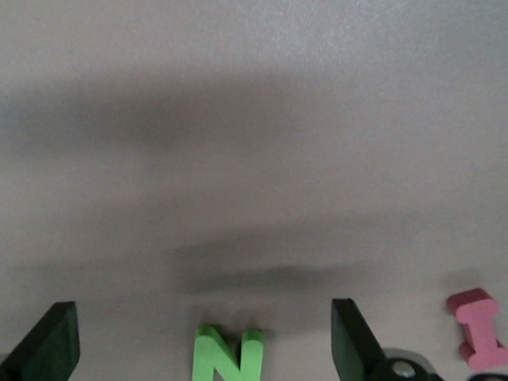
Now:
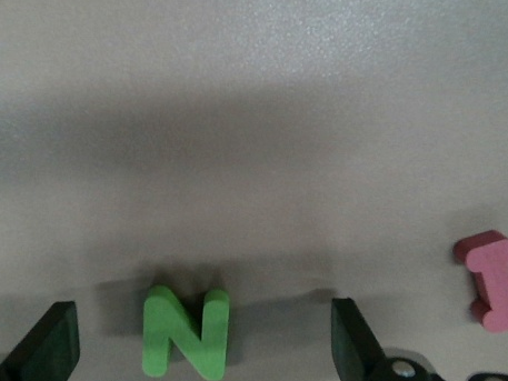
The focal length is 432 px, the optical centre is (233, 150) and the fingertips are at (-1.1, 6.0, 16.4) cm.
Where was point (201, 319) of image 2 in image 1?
[240, 353]
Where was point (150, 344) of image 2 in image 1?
[198, 372]
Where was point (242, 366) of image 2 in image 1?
out of view
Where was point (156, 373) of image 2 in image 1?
out of view
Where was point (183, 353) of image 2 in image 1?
[224, 379]
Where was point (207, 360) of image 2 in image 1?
out of view
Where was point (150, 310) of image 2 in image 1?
[199, 346]
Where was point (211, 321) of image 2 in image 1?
[249, 354]
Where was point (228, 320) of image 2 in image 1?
[262, 354]
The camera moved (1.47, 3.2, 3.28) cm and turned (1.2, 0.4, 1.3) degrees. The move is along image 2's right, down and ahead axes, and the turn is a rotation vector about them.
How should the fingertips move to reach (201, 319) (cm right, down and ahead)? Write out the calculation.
Same point in image 1: (240, 353)
Lens distortion: small
Without the rotation = (240, 353) rotated by (-1.2, -0.4, -1.3) degrees = (242, 364)
Parallax in y = 364 − 319 = 45 px
Pixels from centre = 364 − 150 = 214 px
Depth = (focal length × move down − pixels from centre × move ahead) ÷ parallax = (432 × 3.2 − 214 × 3.28) ÷ 45 = (1382.4 − 701.92) ÷ 45 = 680.48 ÷ 45 = 15.1 cm
Right of the camera = (x − centre x) × depth ÷ focal length = (201 − 233) × 15.1 ÷ 432 = -1.1 cm
Down from the camera = (y − centre y) × depth ÷ focal length = (319 − 150) × 15.1 ÷ 432 = 5.9 cm
From the fingertips = (right, down, depth) − fingertips = (-1.1, 5.9, 15.1) − (-1.1, 6.0, 16.4) = (0.0, -0.1, -1.3) cm
Is that point where the fingertips would close? yes
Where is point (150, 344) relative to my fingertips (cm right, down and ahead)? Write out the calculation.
Same point in image 1: (198, 372)
Lens distortion: small
Without the rotation = (198, 372) rotated by (-1.2, -0.4, -1.3) degrees = (200, 384)
Parallax in x = 200 − 150 = 50 px
Pixels from centre = 200 − 233 = -33 px
Depth = (focal length × move right − pixels from centre × move ahead) ÷ parallax = (432 × 1.47 − (-33) × 3.28) ÷ 50 = (635.04 − (-108.24)) ÷ 50 = 743.28 ÷ 50 = 14.9 cm
Right of the camera = (x − centre x) × depth ÷ focal length = (150 − 233) × 14.9 ÷ 432 = -2.9 cm
Down from the camera = (y − centre y) × depth ÷ focal length = (344 − 150) × 14.9 ÷ 432 = 6.7 cm
From the fingertips = (right, down, depth) − fingertips = (-2.9, 6.7, 14.9) − (-1.1, 6.0, 16.4) = (-1.8, 0.7, -1.5) cm
Is that point where the fingertips would close? yes
